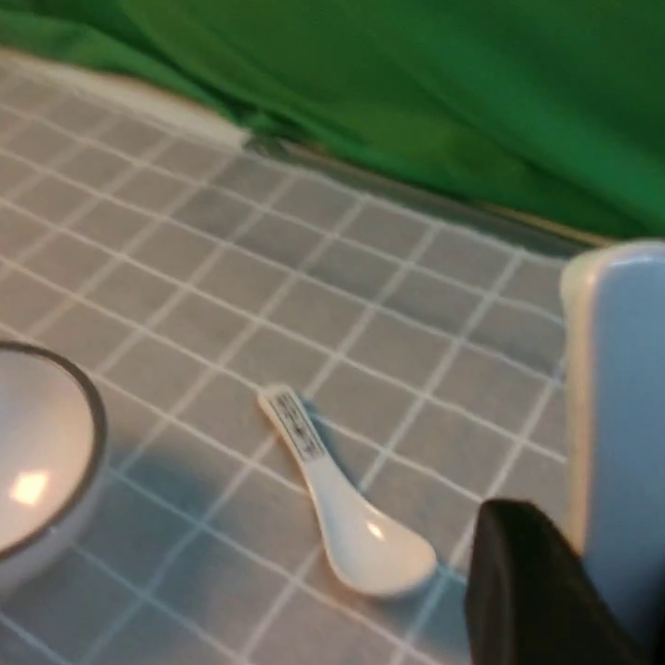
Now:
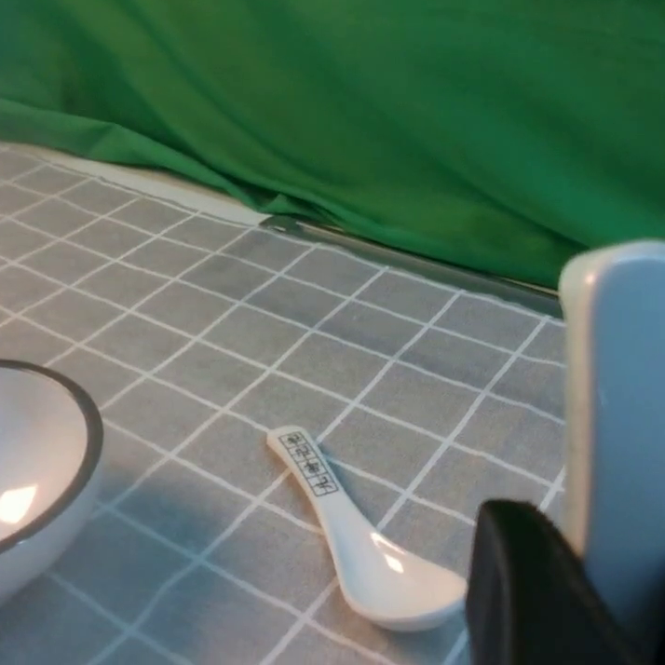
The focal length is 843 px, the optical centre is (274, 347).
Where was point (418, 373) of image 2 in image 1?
[397, 319]
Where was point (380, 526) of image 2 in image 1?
[362, 488]
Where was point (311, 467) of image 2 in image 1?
[299, 430]
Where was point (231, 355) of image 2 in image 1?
[220, 304]
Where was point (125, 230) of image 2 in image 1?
[108, 157]
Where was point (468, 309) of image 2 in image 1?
[445, 245]
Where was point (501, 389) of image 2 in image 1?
[476, 337]
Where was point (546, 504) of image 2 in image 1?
[509, 456]
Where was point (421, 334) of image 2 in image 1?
[400, 275]
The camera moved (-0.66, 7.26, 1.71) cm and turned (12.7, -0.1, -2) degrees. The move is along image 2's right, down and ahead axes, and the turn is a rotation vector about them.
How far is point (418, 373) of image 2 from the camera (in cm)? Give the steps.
Same point in image 1: (397, 319)
Lens distortion: small
With the camera's turn undone = (397, 319) rotated by (-12.7, 0.1, 2) degrees = (398, 512)
Parallax in y = 512 - 373 = 139 px
Pixels from centre = 512 - 347 = 165 px
Depth = (focal length * move down - pixels from centre * move ahead) / parallax = (843 * 7.26 - 165 * 1.71) / 139 = (6120.18 - 282.15) / 139 = 5838.03 / 139 = 42.0 cm
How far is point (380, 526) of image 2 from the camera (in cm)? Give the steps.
Same point in image 1: (362, 488)
Lens distortion: small
With the camera's turn undone = (362, 488) rotated by (-12.7, 0.1, 2) degrees = (361, 694)
Parallax in y = 694 - 526 = 168 px
Pixels from centre = 694 - 347 = 347 px
Depth = (focal length * move down - pixels from centre * move ahead) / parallax = (843 * 7.26 - 347 * 1.71) / 168 = (6120.18 - 593.37) / 168 = 5526.81 / 168 = 32.9 cm
